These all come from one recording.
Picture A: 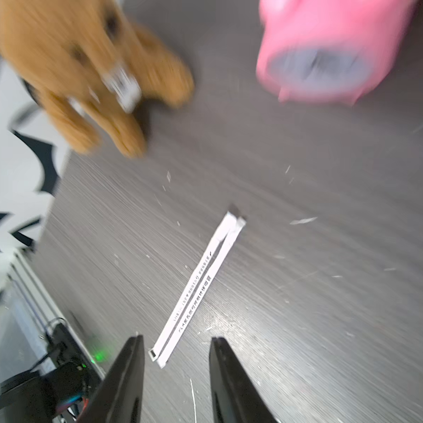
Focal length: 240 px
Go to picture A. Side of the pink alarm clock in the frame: right.
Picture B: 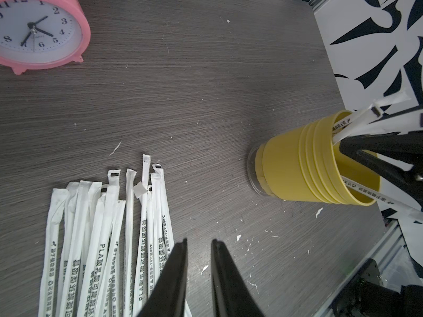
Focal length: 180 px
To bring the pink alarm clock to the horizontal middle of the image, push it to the right.
